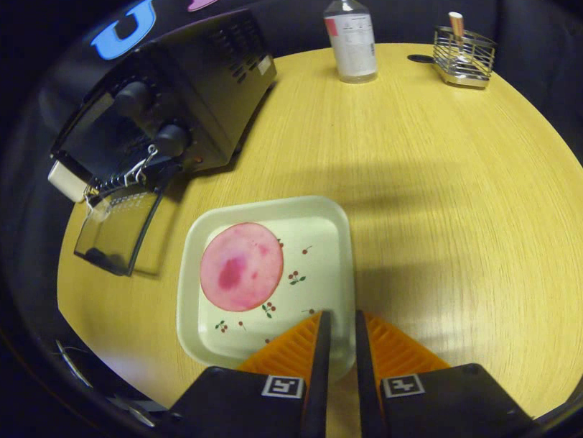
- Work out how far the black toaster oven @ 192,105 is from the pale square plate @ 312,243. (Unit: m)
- roughly 0.175 m
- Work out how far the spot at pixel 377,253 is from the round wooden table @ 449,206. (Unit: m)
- roughly 0.074 m
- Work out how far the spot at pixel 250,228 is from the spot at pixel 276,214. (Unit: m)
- roughly 0.028 m
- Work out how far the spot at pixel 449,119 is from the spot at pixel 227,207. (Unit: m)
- roughly 0.257 m
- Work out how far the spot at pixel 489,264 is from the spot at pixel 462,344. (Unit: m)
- roughly 0.071 m
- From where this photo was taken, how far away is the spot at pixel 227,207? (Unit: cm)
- roughly 21.7 cm
